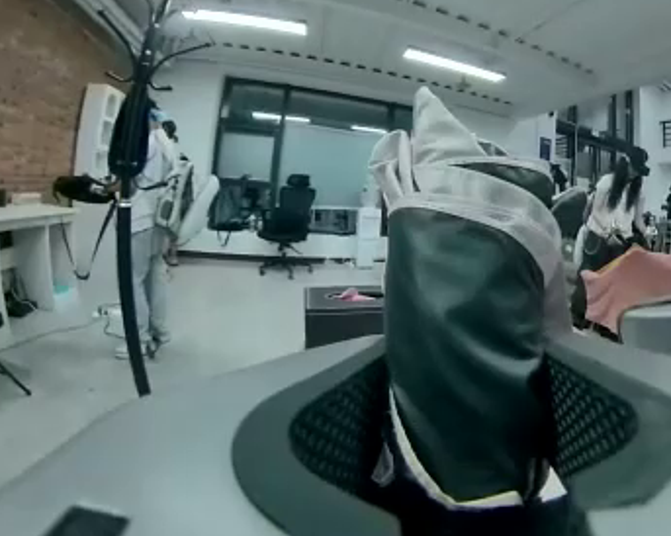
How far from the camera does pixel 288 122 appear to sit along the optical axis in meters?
4.141

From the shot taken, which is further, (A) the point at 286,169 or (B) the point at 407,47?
(A) the point at 286,169

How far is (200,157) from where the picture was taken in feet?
13.159

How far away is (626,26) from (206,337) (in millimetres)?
4408

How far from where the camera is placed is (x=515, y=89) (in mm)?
3196

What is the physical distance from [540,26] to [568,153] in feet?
11.716

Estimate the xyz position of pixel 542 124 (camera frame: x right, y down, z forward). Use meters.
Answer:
(3.658, -2.557, 4.014)

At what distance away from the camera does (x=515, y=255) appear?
3.17 inches

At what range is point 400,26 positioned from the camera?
2.401 meters

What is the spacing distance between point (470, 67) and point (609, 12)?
1.503 meters

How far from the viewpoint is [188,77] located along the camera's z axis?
372.2 centimetres

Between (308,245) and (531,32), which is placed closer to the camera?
(531,32)

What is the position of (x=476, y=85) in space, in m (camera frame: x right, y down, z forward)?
(1.935, -2.698, 3.462)

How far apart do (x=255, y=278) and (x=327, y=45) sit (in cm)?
295.1

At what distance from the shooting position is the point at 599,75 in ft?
6.779

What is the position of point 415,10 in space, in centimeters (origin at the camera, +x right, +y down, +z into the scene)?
(53.7, -229.4, 198.0)

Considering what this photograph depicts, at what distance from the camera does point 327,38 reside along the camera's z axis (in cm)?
299.4

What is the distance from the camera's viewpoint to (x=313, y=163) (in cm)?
430.4

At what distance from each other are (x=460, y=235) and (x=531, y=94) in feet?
16.214

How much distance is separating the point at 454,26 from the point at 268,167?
10.187 feet

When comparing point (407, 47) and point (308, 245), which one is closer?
point (407, 47)
